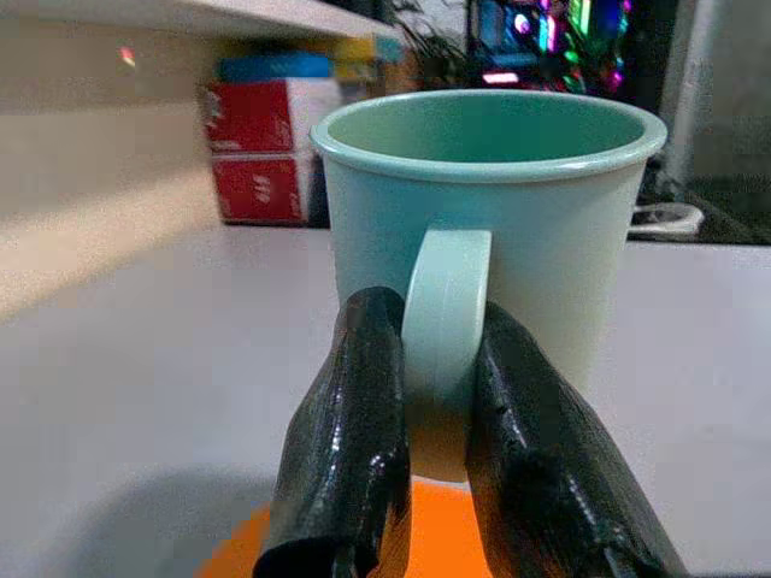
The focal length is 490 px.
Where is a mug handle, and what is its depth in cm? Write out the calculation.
Location: (442, 322)
Opposite edges: (404, 348), (475, 356)
Size in pixels = √((475 - 404)² + (356 - 348)²) = 71 px
True size ≈ 1.0 cm
Distance from the camera = focal length · true size / size in pixels = 490 · 1.0 / 71 = 6.9 cm
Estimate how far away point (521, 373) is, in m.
0.07
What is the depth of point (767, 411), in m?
0.28
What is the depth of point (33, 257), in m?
0.50
